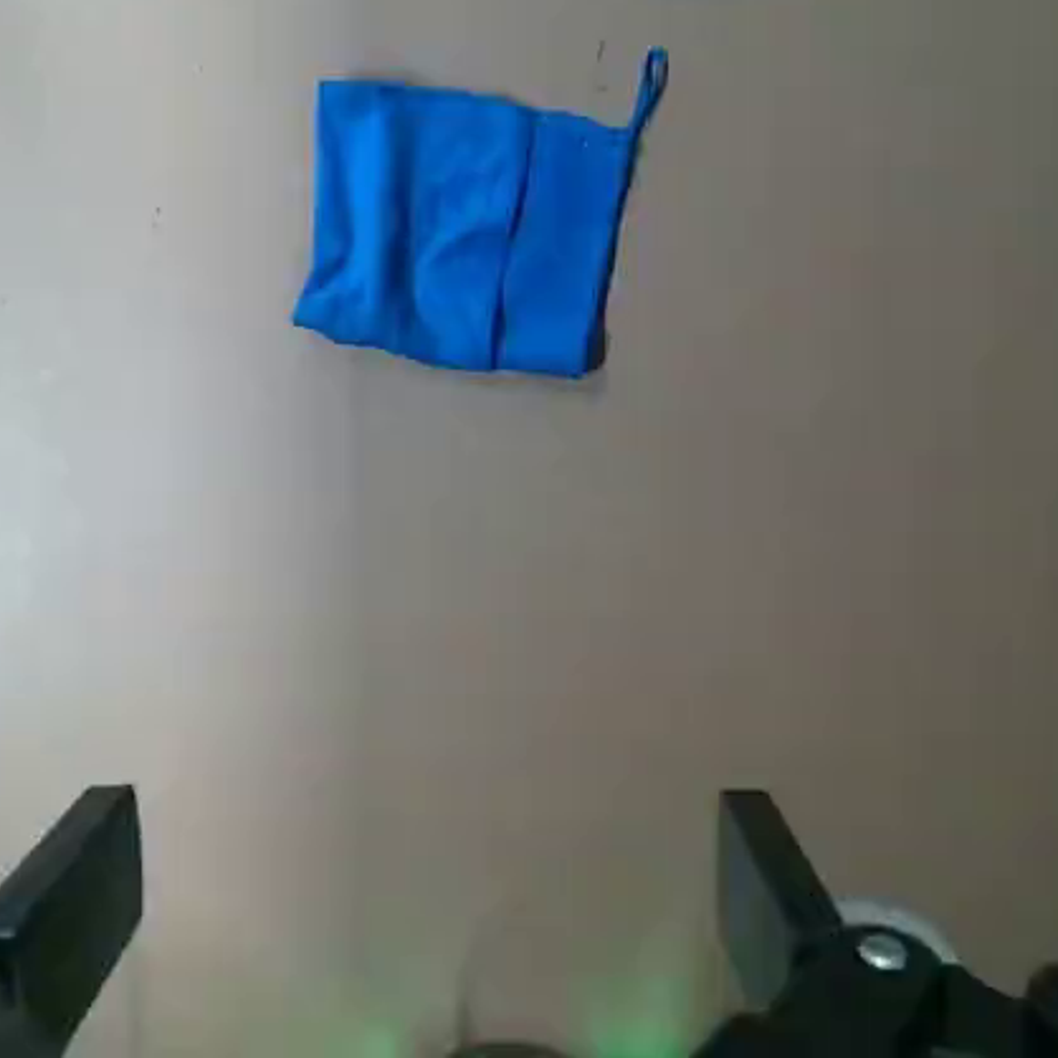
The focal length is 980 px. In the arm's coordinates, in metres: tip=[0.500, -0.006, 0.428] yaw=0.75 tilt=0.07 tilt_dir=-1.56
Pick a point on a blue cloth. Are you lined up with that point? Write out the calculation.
Blue cloth: pixel (466, 229)
Spot straight below the gripper: (512, 426)
Error right in the picture: about -0.025 m
Error up in the picture: about 0.112 m
Picture right, in the arm's axes = (cos(yaw), sin(yaw)) = (cos(0.75), sin(0.75)) = (0.732, 0.682)
Picture up, in the arm's axes = (-sin(yaw), cos(yaw)) = (-0.682, 0.732)
Move = error right * picture right + error up * picture up = -0.025 * (0.732, 0.682) + 0.112 * (-0.682, 0.732) = (-0.095, 0.065) m
Goal = tip + move = (0.500, -0.006) + (-0.095, 0.065) = (0.405, 0.059) m
Distance to move = sqrt((-0.095)^2 + 0.065^2) = 0.115 m
Lined up (within 0.02 m)? 0.115 >= 0.02, so no
